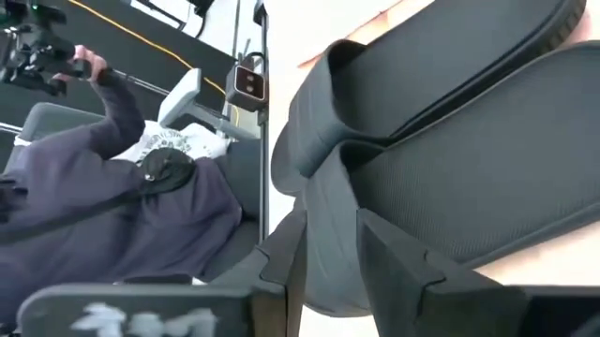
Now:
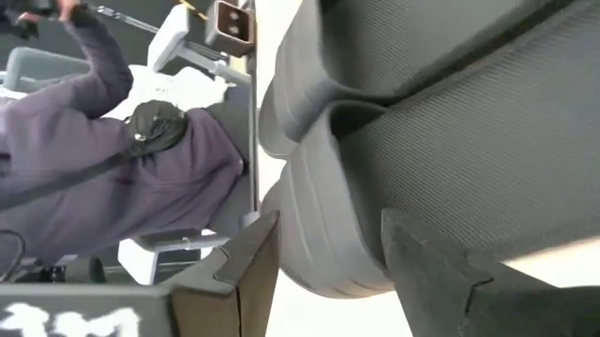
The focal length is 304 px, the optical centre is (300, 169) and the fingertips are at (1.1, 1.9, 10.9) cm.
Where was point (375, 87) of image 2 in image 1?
[375, 131]
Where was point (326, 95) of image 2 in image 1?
[336, 135]
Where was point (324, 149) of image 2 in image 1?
[337, 178]
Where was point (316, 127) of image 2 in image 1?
[328, 162]
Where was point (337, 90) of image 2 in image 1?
[346, 131]
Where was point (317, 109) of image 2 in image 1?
[327, 148]
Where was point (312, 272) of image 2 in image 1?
[327, 290]
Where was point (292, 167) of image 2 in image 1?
[305, 196]
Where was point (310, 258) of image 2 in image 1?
[326, 277]
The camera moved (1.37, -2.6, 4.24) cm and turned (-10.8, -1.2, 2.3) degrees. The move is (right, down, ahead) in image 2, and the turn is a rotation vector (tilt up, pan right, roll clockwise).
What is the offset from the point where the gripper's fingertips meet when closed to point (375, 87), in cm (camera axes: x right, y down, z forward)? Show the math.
Same point in image 1: (375, 131)
Lens distortion: small
Without the rotation = (375, 131) rotated by (10.8, 1.2, -2.3) degrees = (382, 67)
Parallax in y = 67 - 87 = -20 px
Pixels from centre = 67 - 169 = -102 px
Depth = (focal length * move down - pixels from centre * move ahead) / parallax = (304 * (-2.6) - (-102) * 4.24) / (-20) = (-790.4 - (-432.48)) / (-20) = -357.92 / (-20) = 17.9 cm
Right of the camera = (x - centre x) * depth / focal length = (375 - 300) * 17.9 / 304 = 4.4 cm
Down from the camera = (y - centre y) * depth / focal length = (87 - 169) * 17.9 / 304 = -4.8 cm
Offset = (right, down, depth) - fingertips = (4.4, -4.8, 17.9) - (1.1, 1.9, 10.9) = (3.3, -6.7, 7.0) cm
Is that point where the fingertips would close? no
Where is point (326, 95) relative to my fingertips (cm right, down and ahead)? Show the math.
Same point in image 1: (336, 135)
Lens distortion: small
Without the rotation = (336, 135) rotated by (10.8, 1.2, -2.3) degrees = (341, 73)
Parallax in y = 73 - 95 = -22 px
Pixels from centre = 73 - 169 = -96 px
Depth = (focal length * move down - pixels from centre * move ahead) / parallax = (304 * (-2.6) - (-96) * 4.24) / (-22) = (-790.4 - (-407.04)) / (-22) = -383.36 / (-22) = 17.4 cm
Right of the camera = (x - centre x) * depth / focal length = (326 - 300) * 17.4 / 304 = 1.5 cm
Down from the camera = (y - centre y) * depth / focal length = (95 - 169) * 17.4 / 304 = -4.2 cm
Offset = (right, down, depth) - fingertips = (1.5, -4.2, 17.4) - (1.1, 1.9, 10.9) = (0.4, -6.1, 6.5) cm
Is that point where the fingertips would close? no
